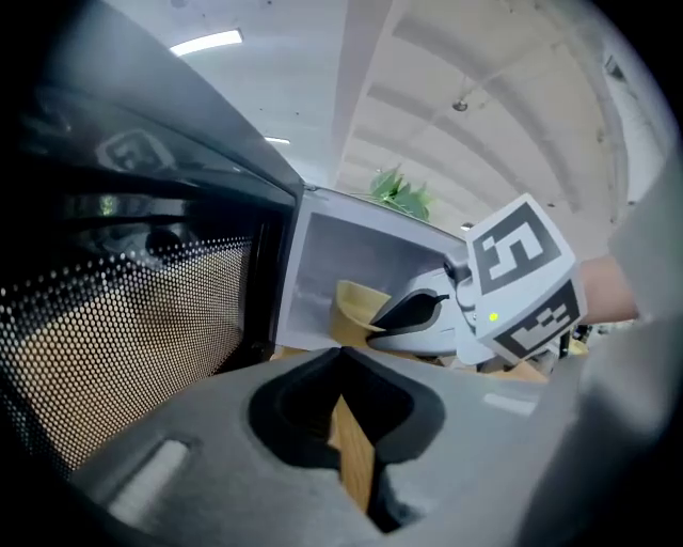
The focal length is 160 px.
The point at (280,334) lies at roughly 0.2 metres from the camera.
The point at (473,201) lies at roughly 4.4 metres from the camera.
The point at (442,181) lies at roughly 4.1 metres from the camera.
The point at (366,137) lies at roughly 3.3 metres from the camera.
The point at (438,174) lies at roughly 3.9 metres from the camera.
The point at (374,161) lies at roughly 4.3 metres from the camera.
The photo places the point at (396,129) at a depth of 2.8 metres.
